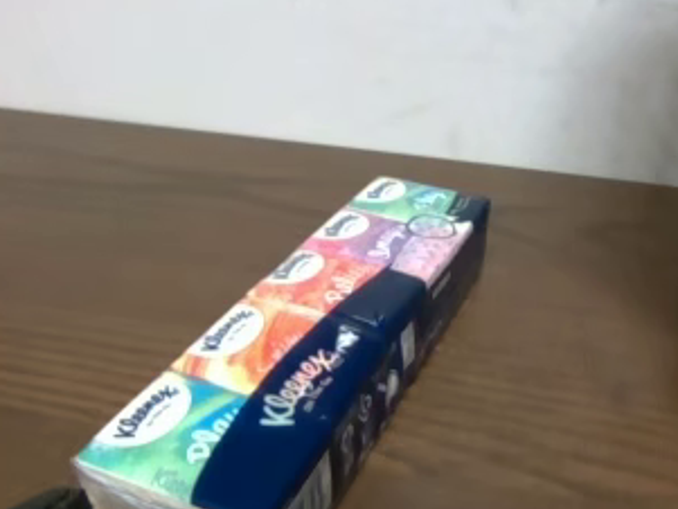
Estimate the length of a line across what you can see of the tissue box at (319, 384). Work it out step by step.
Physical size ~ 8.5 cm
Endpoints: (218, 320), (384, 425)
Size in pixels = sqrt((384 - 218)**2 + (425 - 320)**2) = 196 px
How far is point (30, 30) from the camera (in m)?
0.613
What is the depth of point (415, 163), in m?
0.613
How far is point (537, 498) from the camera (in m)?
0.316
